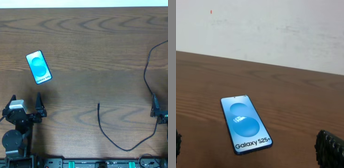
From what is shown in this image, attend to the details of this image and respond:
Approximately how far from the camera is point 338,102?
1.502ft

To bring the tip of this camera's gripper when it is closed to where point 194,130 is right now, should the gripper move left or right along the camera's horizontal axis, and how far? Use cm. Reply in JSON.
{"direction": "left", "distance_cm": 12.0}

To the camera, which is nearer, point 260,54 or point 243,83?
point 243,83

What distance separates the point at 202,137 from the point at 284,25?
1.462 ft

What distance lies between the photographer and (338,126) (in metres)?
0.367

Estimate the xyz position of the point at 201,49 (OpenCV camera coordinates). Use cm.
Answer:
(-23.5, -13.6, 58.6)

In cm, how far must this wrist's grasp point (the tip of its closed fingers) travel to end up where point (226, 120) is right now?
23.2

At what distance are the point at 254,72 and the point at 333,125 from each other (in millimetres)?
291

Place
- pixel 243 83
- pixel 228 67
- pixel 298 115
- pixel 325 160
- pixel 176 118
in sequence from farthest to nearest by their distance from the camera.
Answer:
pixel 228 67 → pixel 243 83 → pixel 298 115 → pixel 176 118 → pixel 325 160

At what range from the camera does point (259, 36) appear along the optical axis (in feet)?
1.825

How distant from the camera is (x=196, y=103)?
351mm

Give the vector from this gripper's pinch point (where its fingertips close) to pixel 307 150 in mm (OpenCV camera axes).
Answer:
(97, 93, 198)

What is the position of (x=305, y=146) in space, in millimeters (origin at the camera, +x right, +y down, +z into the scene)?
(88, 122, 302)

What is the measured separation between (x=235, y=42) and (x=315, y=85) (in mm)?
323

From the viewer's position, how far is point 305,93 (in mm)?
469

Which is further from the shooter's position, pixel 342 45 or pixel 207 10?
pixel 342 45

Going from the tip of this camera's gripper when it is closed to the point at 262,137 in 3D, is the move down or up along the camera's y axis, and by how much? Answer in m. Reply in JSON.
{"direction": "down", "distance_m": 0.069}

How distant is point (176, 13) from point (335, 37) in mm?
579

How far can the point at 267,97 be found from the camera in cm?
42.2

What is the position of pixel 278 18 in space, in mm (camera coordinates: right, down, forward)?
(62, -224, 527)

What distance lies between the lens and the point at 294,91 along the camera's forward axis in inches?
18.57

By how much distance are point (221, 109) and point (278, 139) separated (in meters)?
0.143

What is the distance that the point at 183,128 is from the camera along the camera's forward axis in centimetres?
28.6

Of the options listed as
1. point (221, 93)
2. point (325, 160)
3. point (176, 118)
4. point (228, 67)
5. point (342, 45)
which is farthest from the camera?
point (342, 45)

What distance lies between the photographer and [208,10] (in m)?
0.516

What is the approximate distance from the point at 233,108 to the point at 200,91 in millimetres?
116

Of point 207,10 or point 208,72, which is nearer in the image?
point 208,72
